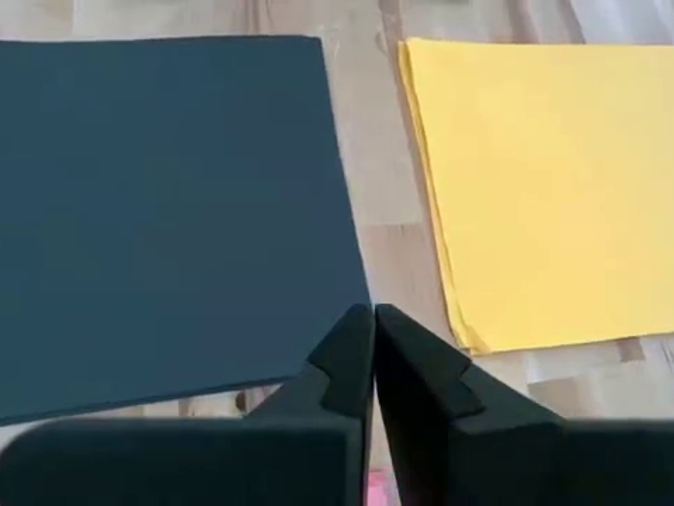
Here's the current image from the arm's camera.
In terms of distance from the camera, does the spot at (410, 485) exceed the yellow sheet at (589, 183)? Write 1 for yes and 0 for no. 0
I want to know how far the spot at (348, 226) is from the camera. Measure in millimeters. I'd say 284 mm.
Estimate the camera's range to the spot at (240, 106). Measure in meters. 0.301 m or so.
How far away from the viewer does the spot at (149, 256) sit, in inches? It's 10.1 in away.
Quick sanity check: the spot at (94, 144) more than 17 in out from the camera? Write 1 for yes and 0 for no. 0
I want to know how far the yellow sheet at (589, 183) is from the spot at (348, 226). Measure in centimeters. Best guess: 18.2 cm.
